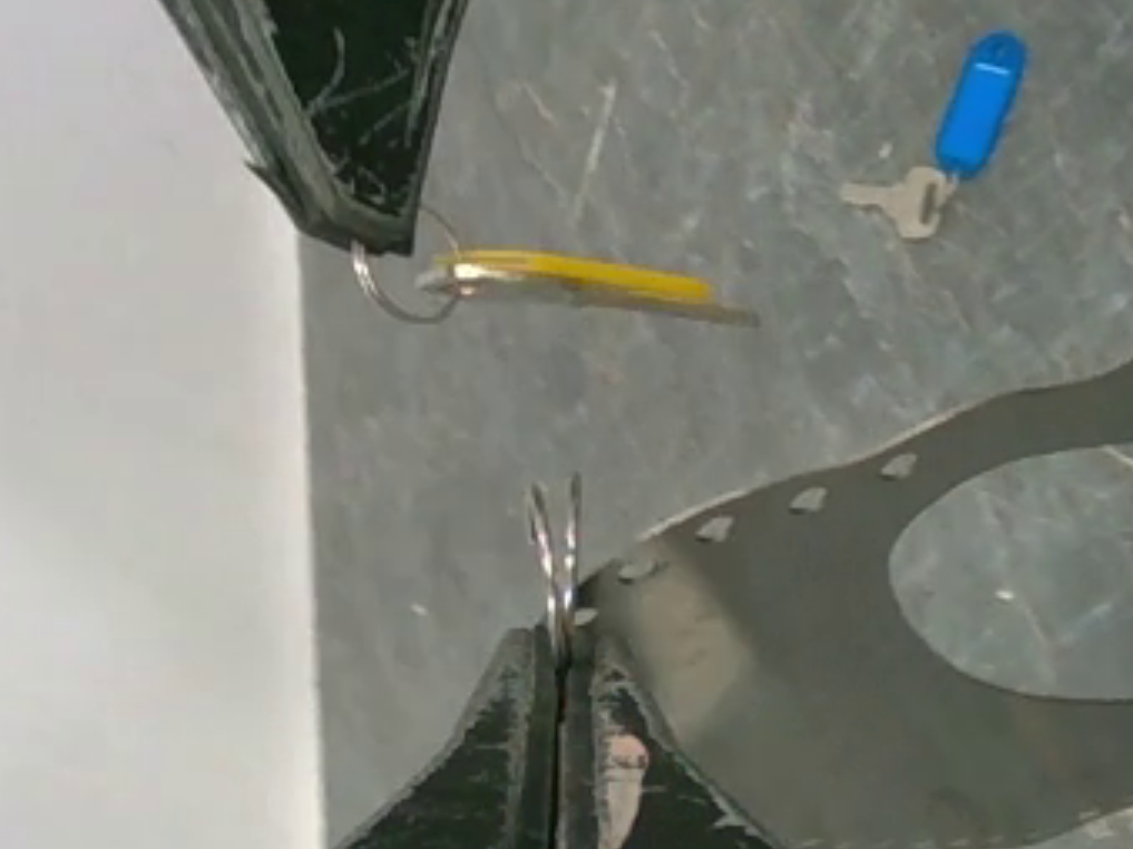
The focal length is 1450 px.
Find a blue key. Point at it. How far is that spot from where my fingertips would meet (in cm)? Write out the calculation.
Where the fingertips would meet: at (565, 663), depth: about 14.9 cm
Blue key: at (970, 128), depth: about 48.1 cm
Ahead = object depth - fingertip depth = 48.1 - 14.9 = 33.2 cm
Right of the fingertips: about 13.1 cm
Down from the fingertips: about -13.6 cm
Total distance = sqrt(ahead^2 + right^2 + down^2) = sqrt(33.2^2 + 13.1^2 + (-13.6)^2) = 38.2 cm
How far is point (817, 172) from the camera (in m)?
0.547
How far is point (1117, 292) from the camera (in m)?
0.432
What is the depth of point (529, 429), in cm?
69.0
